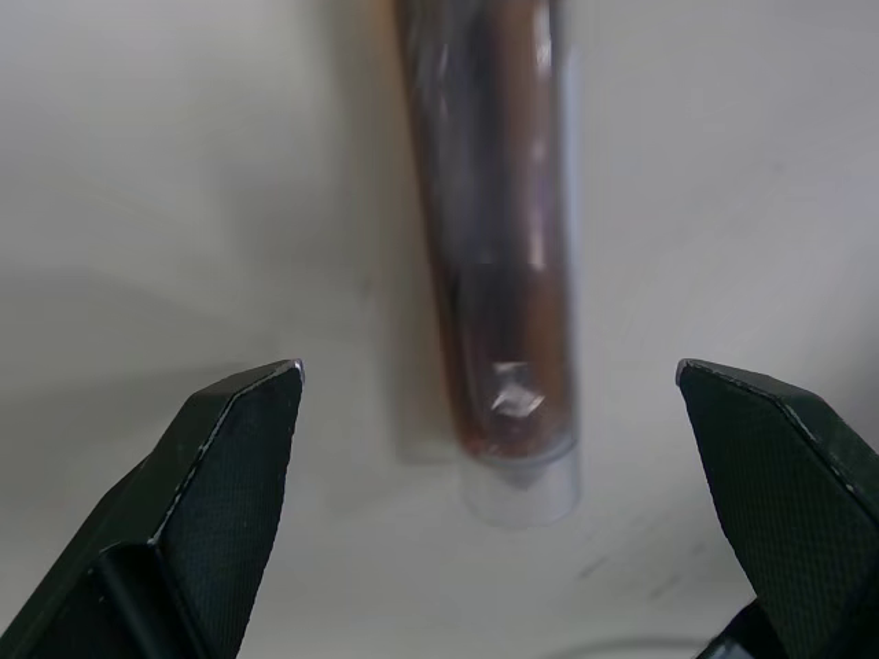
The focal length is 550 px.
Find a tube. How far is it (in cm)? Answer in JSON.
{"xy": [484, 58], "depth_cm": 8.9}
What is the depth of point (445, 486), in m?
0.132
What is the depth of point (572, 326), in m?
0.123
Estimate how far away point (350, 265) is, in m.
0.105
